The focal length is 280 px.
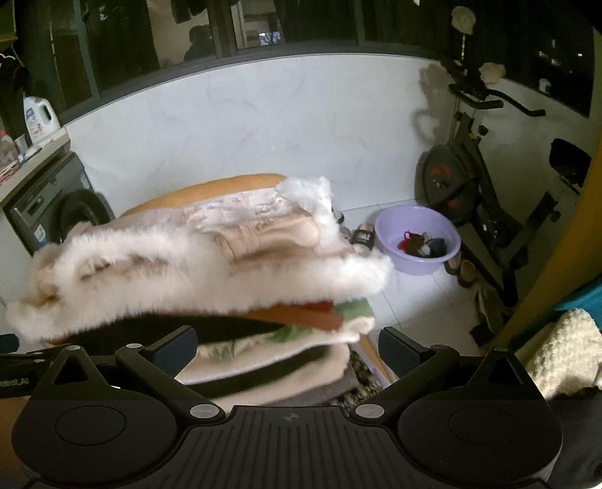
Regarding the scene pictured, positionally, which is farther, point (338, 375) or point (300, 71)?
point (300, 71)

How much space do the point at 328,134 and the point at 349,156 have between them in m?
0.198

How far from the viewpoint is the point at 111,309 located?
0.708 ft

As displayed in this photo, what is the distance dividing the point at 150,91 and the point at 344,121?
1035 mm

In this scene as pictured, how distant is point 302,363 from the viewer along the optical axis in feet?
1.091

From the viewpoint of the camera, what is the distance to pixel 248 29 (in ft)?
3.479

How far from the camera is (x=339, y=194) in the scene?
67.26 inches

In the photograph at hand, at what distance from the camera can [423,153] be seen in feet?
5.234

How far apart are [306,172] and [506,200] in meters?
1.202

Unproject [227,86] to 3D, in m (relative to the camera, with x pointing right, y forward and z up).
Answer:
(-0.303, 1.155, 0.849)

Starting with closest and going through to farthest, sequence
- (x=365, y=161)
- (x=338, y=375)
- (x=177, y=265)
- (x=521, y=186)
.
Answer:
(x=177, y=265), (x=338, y=375), (x=521, y=186), (x=365, y=161)

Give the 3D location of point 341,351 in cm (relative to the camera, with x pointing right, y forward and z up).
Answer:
(6.6, 34.4, -11.5)

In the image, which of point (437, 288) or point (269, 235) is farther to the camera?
point (437, 288)

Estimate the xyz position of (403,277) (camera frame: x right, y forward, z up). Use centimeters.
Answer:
(58.1, 135.9, -7.8)

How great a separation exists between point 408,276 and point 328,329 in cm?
120.4

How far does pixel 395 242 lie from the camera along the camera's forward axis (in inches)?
59.91

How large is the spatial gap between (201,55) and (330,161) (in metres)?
0.944

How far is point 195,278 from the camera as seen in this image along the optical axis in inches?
8.99

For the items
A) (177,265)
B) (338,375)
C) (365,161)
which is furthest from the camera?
(365,161)

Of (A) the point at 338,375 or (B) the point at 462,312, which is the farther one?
(B) the point at 462,312

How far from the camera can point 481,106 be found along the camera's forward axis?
76.7 cm

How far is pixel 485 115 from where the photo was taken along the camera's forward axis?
1.168m

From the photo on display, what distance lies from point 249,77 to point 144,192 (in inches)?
33.56
